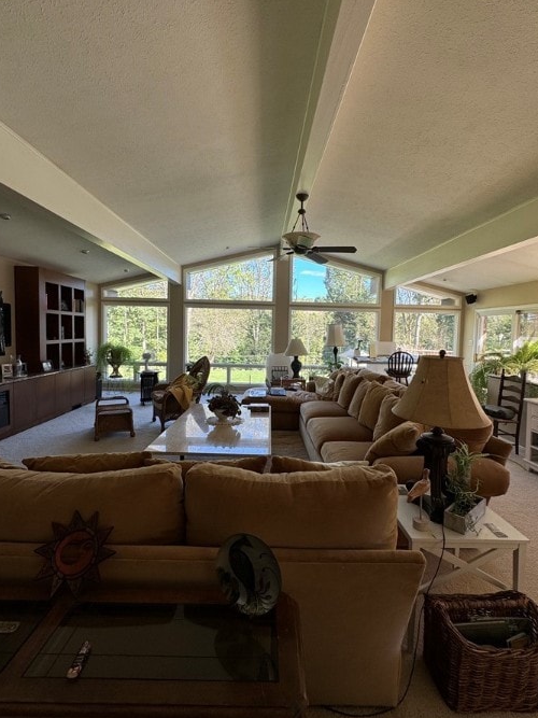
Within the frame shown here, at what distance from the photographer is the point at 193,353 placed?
846 cm

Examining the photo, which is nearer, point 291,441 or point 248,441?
point 248,441

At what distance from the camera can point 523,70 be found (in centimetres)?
210

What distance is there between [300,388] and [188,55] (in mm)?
5041

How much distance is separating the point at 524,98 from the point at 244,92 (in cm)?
180

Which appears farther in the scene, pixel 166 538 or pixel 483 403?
pixel 483 403

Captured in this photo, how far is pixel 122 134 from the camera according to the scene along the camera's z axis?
273 centimetres

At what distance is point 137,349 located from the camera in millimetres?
8507

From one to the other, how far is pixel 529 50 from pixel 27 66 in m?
2.63

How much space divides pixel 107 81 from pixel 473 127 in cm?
249

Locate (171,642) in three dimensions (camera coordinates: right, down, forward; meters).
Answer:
(-0.27, 0.79, 1.08)

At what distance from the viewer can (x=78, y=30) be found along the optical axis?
177cm

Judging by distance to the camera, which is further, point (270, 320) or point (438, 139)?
point (270, 320)

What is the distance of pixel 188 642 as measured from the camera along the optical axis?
1.08m

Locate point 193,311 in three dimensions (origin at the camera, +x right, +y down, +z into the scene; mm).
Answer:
(-1673, -1055, 8373)

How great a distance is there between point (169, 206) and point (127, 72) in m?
2.40

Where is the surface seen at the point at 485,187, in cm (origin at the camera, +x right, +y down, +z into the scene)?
(207, -163, 357)

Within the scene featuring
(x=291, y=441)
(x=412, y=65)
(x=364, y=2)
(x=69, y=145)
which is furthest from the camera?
(x=291, y=441)

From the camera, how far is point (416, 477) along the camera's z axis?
2.51m

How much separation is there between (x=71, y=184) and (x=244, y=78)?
1.84 metres

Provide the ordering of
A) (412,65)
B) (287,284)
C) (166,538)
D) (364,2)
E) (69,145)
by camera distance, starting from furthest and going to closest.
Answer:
(287,284) > (69,145) > (412,65) > (364,2) > (166,538)

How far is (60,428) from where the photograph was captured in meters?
5.55

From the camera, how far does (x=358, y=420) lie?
405cm
